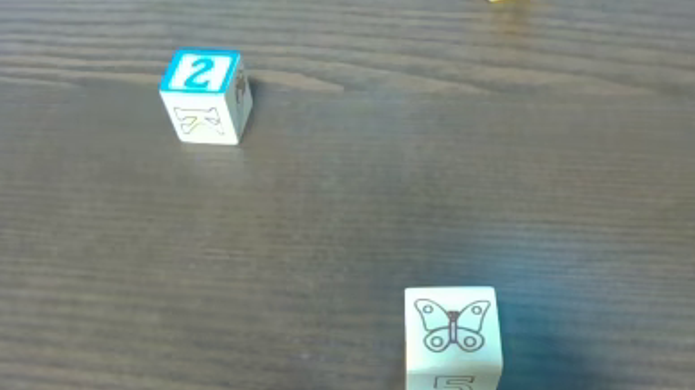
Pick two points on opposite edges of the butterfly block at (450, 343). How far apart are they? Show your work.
Real size: about 2.9 cm
Edge pixels: (407, 345), (501, 342)
Apparent size = sqrt((501 - 407)^2 + (345 - 342)^2) = 94 px
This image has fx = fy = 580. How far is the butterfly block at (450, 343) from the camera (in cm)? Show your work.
Depth = focal length * real size / apparent size = 580 * 2.9 / 94 = 17.9 cm
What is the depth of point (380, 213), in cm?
25.1
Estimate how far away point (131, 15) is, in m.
0.332
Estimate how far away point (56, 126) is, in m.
0.281
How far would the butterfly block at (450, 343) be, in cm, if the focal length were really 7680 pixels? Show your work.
Depth = focal length * real size / apparent size = 7680 * 2.9 / 94 = 236.9 cm
